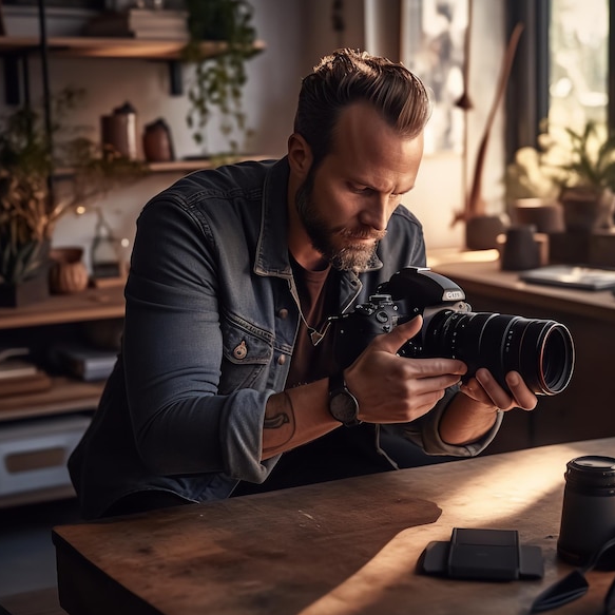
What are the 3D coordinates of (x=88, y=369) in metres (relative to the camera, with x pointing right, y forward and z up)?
(-0.61, 3.08, -0.17)

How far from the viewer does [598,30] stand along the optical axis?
319 centimetres

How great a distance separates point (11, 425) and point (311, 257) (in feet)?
4.80

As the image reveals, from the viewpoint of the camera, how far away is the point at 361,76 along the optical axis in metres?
1.69

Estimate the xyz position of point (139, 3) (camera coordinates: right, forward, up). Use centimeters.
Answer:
(-49, 324, 89)

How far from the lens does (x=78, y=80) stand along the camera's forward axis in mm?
3363

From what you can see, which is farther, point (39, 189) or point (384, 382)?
point (39, 189)

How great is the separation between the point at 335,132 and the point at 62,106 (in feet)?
6.03

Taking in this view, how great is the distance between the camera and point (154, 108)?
347 centimetres

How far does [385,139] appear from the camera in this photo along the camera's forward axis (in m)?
1.65

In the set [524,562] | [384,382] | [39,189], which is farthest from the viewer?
[39,189]

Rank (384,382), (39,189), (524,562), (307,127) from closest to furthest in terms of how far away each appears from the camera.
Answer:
(524,562)
(384,382)
(307,127)
(39,189)

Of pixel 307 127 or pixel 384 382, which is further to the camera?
pixel 307 127

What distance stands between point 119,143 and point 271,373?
1646 millimetres

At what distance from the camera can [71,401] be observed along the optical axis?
296cm

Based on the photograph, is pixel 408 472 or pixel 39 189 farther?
pixel 39 189

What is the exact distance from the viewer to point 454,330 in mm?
1470

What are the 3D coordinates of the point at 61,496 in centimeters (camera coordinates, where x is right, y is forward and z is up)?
(-66, 296, -51)

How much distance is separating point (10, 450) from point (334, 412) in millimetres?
1641

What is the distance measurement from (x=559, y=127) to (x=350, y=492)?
1978 mm

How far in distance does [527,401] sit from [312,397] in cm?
29

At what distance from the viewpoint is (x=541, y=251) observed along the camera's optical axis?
3.00 meters

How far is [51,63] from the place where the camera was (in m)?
3.31
